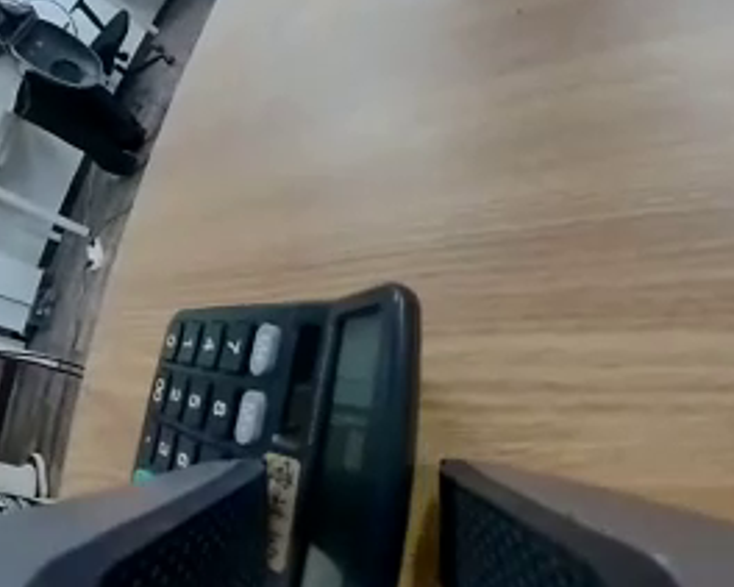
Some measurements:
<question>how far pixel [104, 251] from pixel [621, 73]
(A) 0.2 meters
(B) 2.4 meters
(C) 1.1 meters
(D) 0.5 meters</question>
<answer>(B)</answer>
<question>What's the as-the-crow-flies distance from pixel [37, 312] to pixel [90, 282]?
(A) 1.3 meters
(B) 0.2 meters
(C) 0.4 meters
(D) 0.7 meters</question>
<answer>(D)</answer>
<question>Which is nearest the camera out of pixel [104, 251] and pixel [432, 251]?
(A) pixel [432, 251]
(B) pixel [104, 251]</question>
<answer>(A)</answer>
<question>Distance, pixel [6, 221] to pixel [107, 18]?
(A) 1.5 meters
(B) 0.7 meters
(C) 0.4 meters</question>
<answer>(A)</answer>
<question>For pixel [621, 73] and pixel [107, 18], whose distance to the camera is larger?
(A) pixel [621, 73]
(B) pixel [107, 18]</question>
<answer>(B)</answer>
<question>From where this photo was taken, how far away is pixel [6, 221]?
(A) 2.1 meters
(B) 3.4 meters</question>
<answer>(A)</answer>
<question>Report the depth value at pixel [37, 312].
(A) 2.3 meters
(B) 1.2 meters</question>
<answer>(A)</answer>
